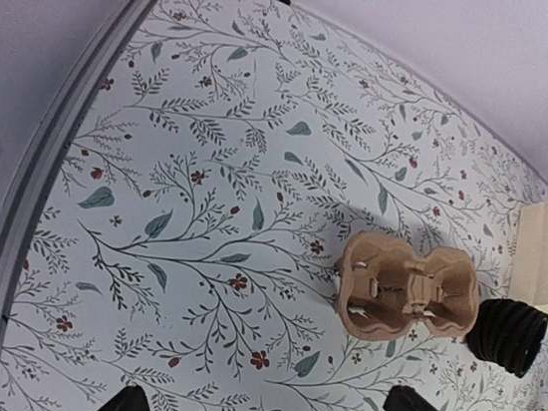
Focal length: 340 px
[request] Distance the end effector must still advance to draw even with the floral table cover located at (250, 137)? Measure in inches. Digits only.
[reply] 11.6
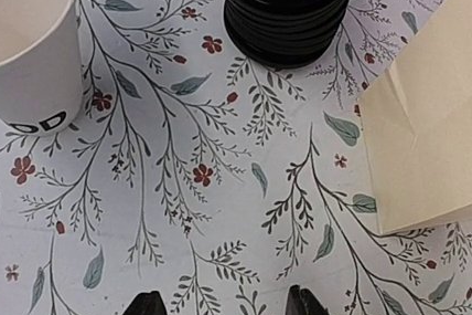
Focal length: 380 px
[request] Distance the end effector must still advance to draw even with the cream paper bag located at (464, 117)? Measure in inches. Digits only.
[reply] 3.6
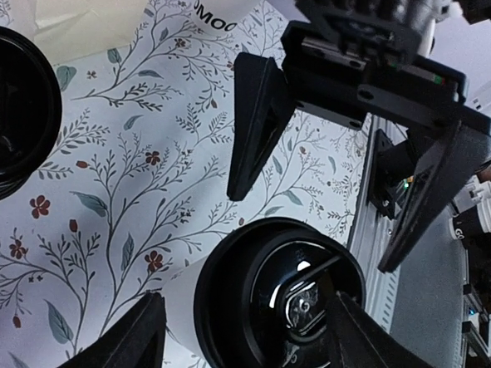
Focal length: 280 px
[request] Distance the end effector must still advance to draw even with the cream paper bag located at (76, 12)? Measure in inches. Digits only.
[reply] 5.9
